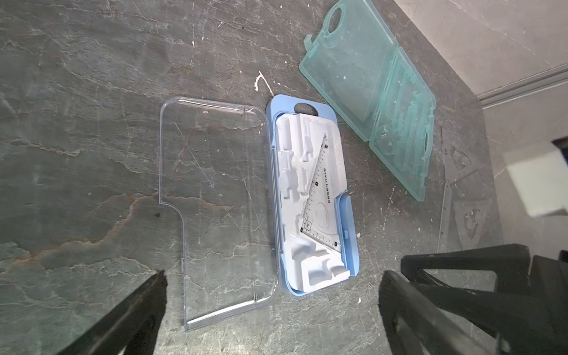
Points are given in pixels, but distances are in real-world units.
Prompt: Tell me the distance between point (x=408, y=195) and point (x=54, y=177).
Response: Roughly 17.4 inches.

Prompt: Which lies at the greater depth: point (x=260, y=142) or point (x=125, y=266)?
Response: Point (x=260, y=142).

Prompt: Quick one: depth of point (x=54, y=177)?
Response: Roughly 5.7 inches.

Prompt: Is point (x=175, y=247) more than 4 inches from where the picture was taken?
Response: Yes.

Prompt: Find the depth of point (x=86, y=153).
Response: Roughly 6.2 inches.

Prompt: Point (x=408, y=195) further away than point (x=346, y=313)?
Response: Yes.

